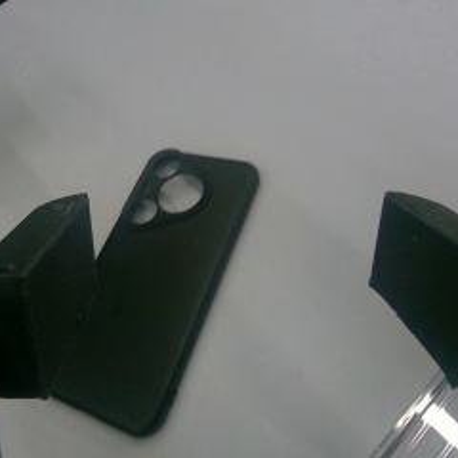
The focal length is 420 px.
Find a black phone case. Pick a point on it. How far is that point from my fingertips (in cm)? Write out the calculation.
Where the fingertips would meet: at (237, 260), depth ≈ 11.2 cm
Black phone case: at (163, 260), depth ≈ 23.3 cm
Forward = object depth − fingertip depth = 23.3 − 11.2 = 12.1 cm
Right of the fingertips ≈ -3.2 cm
Down from the fingertips ≈ 0.9 cm
Straight-line distance = √(forward² + right² + down²) = √(12.1² + (-3.2)² + 0.9²) = 12.5 cm
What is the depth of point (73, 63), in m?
0.386
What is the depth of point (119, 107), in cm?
33.2
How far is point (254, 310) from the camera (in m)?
0.213
